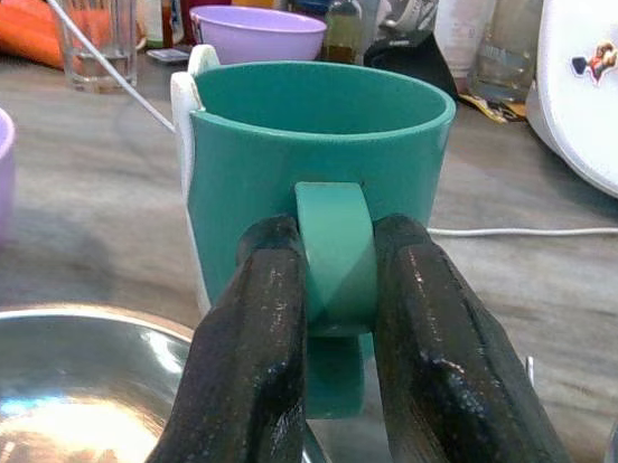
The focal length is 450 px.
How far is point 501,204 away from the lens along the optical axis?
12.29 inches

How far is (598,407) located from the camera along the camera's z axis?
0.17 metres

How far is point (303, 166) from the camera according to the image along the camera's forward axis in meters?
0.10

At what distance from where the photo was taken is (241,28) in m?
0.43

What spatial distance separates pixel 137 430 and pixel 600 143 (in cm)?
31.5

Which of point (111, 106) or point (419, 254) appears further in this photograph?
point (111, 106)

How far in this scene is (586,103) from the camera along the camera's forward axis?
0.31 meters

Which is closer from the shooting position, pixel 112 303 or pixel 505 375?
pixel 505 375

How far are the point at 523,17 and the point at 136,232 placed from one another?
1.601ft

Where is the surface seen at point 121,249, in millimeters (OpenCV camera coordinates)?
(-91, 9, 220)

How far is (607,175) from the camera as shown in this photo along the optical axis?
0.29 metres

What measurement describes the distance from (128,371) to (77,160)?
0.694ft

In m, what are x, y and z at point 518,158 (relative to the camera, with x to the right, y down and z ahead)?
(0.181, -0.063, 0.395)

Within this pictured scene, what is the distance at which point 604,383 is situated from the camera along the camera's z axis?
17.9 cm

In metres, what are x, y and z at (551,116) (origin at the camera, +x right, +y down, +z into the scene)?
(0.165, -0.078, 0.311)

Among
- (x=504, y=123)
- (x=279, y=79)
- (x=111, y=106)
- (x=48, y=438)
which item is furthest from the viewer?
(x=504, y=123)

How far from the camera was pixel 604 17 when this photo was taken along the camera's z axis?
0.32 metres

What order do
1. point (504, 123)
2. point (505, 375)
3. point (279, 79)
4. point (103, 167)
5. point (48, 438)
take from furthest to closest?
point (504, 123)
point (103, 167)
point (279, 79)
point (48, 438)
point (505, 375)

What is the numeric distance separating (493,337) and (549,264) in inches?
8.49

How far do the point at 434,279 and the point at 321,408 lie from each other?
0.141 ft

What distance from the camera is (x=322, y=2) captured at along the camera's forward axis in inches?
21.09

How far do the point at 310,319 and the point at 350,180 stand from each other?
0.123 ft

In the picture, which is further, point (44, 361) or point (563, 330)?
point (563, 330)
